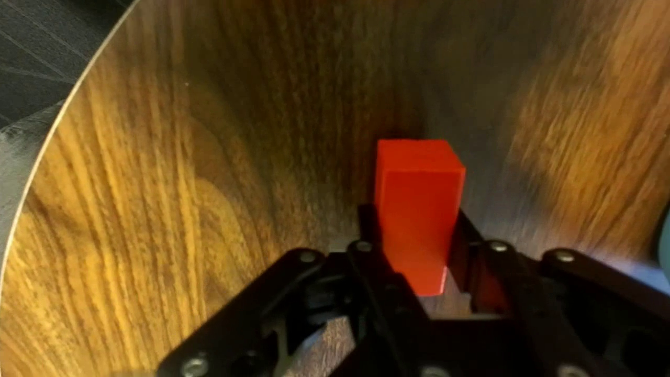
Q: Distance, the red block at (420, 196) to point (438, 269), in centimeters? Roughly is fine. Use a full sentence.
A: The distance separating the red block at (420, 196) and point (438, 269) is roughly 4 centimeters.
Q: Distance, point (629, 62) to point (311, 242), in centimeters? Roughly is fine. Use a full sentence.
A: The distance separating point (629, 62) and point (311, 242) is roughly 16 centimeters.
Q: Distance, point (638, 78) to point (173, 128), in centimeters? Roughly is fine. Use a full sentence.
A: The distance separating point (638, 78) and point (173, 128) is roughly 20 centimeters.
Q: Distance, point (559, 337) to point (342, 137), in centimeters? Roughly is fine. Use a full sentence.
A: The distance separating point (559, 337) and point (342, 137) is roughly 11 centimeters.
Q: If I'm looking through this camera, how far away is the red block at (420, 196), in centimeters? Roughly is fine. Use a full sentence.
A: The estimated depth of the red block at (420, 196) from the camera is 14 centimeters.
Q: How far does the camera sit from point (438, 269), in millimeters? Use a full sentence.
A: The distance from the camera to point (438, 269) is 155 millimeters.
